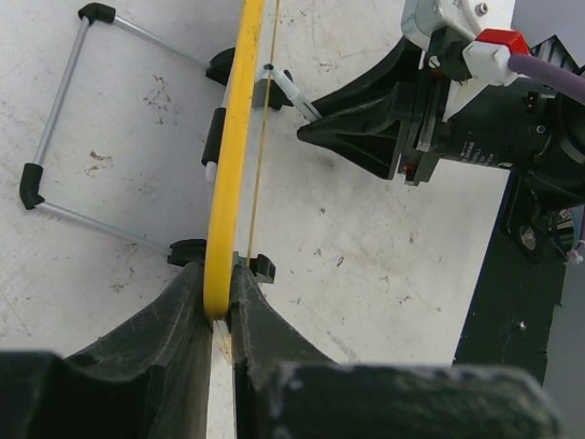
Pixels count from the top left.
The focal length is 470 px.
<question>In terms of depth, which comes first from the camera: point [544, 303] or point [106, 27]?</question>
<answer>Point [106, 27].</answer>
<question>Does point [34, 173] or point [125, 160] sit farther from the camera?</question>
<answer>Point [125, 160].</answer>
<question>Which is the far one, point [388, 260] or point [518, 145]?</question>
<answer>Point [388, 260].</answer>
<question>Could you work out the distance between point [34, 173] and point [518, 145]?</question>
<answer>28.4 cm.</answer>
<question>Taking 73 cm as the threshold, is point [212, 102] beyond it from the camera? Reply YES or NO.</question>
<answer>NO.</answer>
